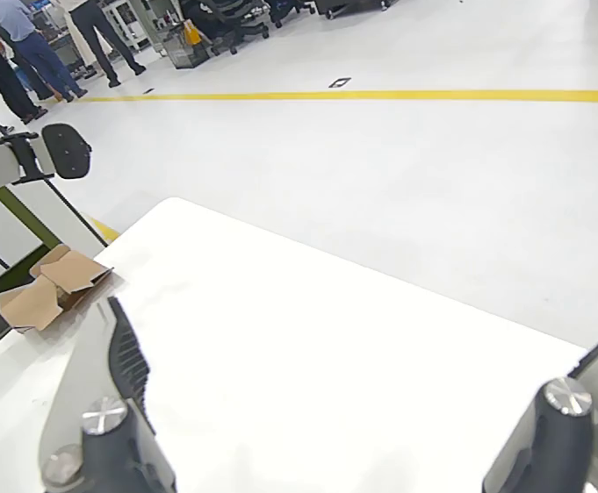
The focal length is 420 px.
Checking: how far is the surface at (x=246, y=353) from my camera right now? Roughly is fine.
446 mm.
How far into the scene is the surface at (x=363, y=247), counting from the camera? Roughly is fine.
1455 mm.
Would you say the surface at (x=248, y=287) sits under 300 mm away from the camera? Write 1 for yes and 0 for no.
0
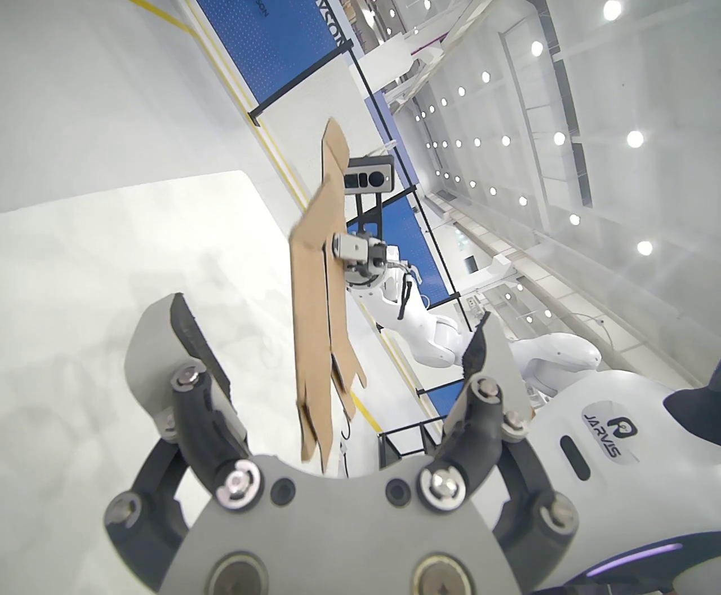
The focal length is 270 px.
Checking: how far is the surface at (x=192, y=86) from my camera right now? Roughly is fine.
1872 mm.
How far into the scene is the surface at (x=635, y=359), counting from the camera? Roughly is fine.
3980 mm.
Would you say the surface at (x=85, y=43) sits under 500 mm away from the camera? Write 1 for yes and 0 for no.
0
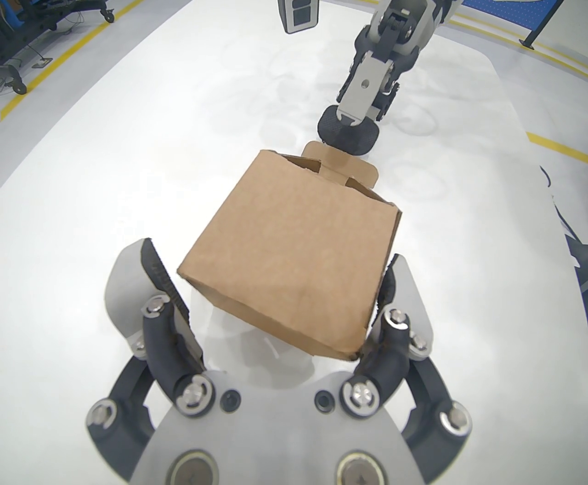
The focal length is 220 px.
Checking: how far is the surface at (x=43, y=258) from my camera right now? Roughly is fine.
164 mm.
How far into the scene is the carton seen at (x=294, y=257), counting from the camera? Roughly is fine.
96 mm.
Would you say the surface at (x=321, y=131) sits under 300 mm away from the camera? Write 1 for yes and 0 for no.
1
